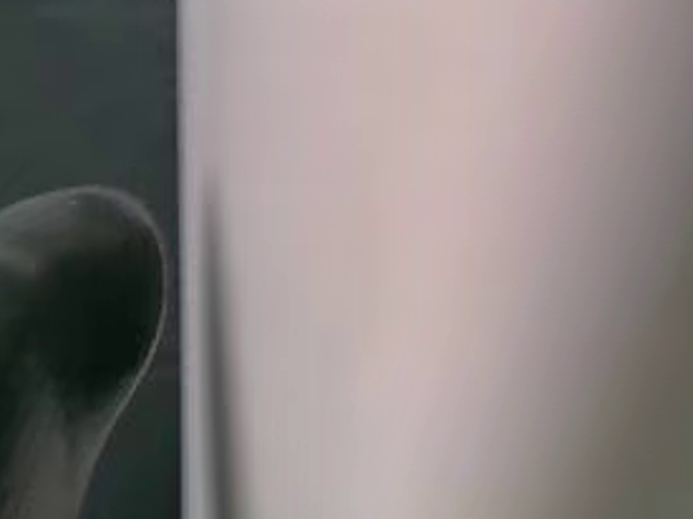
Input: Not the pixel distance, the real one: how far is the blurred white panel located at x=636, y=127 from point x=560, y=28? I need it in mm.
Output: 12 millimeters
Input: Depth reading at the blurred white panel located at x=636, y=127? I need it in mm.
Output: 95 millimeters
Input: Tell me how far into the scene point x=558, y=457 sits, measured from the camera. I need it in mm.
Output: 89 millimeters
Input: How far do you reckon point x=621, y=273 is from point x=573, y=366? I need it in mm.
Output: 10 millimeters
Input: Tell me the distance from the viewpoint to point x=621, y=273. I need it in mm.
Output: 94 millimeters
